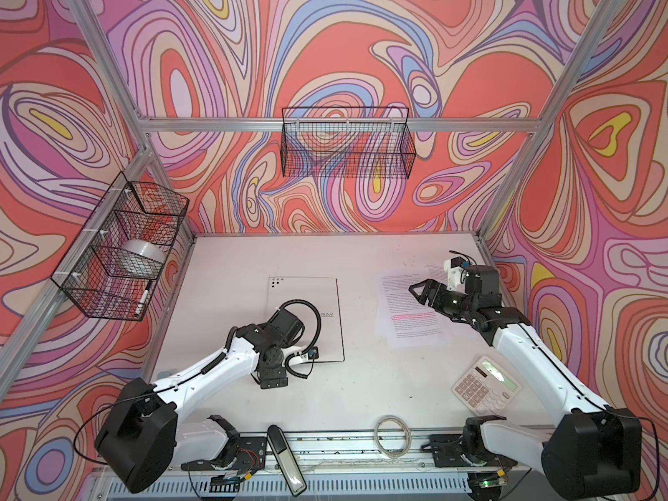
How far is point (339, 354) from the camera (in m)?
0.910
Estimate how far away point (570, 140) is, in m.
0.842
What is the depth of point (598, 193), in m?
0.747
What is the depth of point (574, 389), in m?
0.447
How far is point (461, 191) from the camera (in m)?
1.149
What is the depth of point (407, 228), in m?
1.278
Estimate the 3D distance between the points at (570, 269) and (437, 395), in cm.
49.6
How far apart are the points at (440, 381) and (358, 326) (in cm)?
27.9
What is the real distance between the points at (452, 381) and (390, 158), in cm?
73.2
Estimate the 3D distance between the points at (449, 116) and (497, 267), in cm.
60.7
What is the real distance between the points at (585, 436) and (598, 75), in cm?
85.5
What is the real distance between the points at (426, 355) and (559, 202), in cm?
58.1
